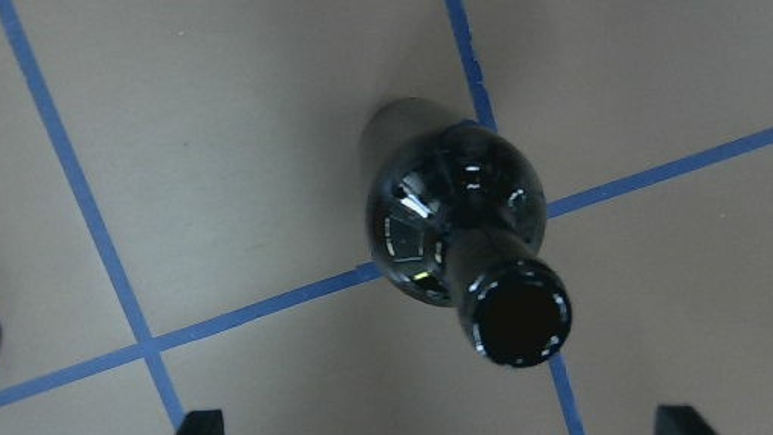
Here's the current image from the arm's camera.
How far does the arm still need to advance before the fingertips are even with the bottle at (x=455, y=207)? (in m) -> 0.093 m
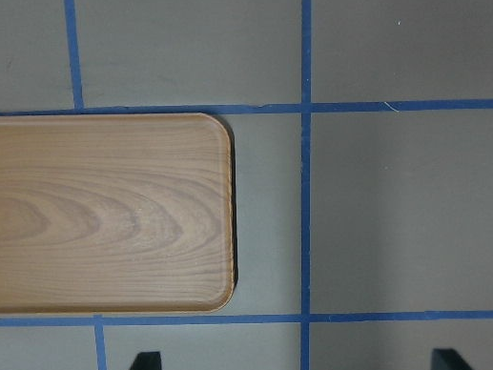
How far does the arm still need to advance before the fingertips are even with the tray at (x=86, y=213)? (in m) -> 0.335 m
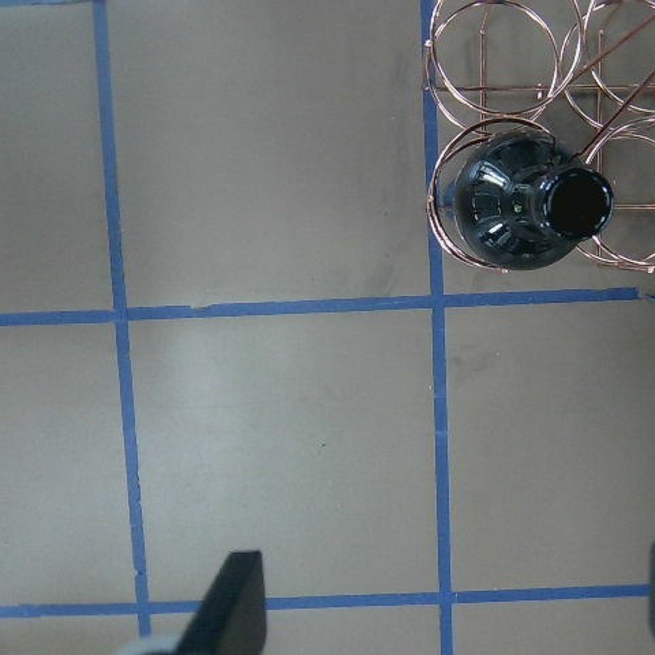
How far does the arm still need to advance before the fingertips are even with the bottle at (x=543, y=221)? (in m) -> 0.081 m
